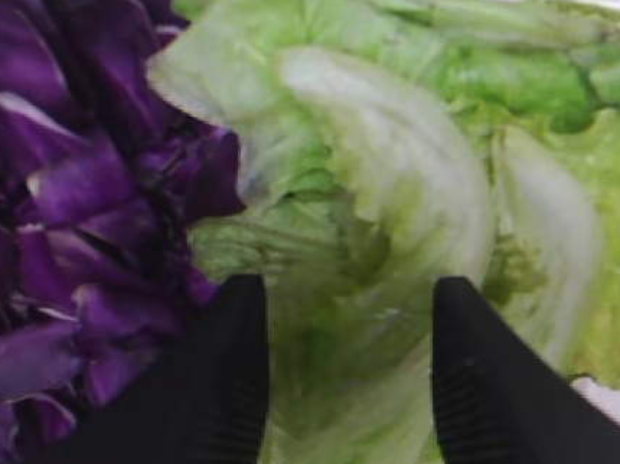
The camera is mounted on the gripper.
From the fingertips, the nearer of the lettuce near (418, 202) and the purple cabbage near (25, 202) is the lettuce.
